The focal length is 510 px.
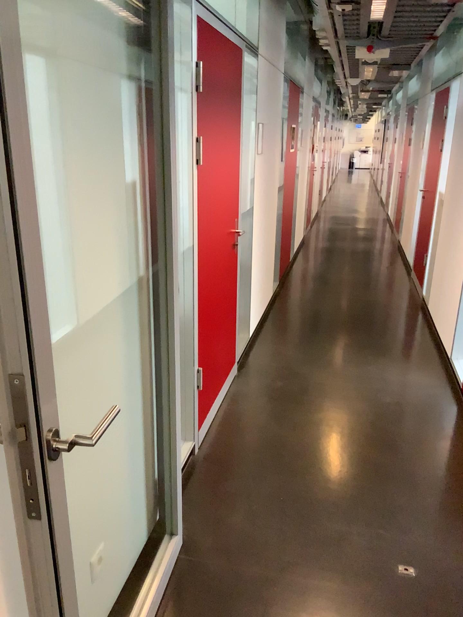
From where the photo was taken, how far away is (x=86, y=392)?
1.47m

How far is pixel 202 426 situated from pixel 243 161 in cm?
168

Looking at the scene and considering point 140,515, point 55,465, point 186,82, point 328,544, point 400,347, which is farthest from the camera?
point 400,347

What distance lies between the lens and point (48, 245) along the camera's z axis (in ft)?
3.95

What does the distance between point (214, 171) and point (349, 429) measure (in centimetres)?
165

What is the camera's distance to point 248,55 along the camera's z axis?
3160mm

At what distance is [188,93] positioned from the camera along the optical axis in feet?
6.13

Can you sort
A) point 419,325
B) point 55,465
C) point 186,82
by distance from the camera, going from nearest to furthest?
point 55,465
point 186,82
point 419,325

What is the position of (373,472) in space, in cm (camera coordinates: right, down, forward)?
(73, 86, 260)

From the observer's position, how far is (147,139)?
158cm

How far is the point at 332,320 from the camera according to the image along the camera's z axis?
4703 millimetres

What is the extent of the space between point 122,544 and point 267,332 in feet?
9.05

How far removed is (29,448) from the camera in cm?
98

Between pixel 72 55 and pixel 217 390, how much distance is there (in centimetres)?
222

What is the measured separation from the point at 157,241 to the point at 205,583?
1304mm

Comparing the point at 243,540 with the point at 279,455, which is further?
the point at 279,455

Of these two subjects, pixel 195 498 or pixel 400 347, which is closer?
pixel 195 498

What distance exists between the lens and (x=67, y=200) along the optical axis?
1272 millimetres

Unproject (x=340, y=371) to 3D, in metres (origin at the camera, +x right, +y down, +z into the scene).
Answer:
(0.80, 0.51, 3.74)

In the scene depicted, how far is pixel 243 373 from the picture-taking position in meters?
3.66

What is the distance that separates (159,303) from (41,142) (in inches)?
28.9

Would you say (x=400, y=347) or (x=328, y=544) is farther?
(x=400, y=347)

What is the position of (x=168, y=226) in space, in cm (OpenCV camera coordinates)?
(-20, -25, 168)
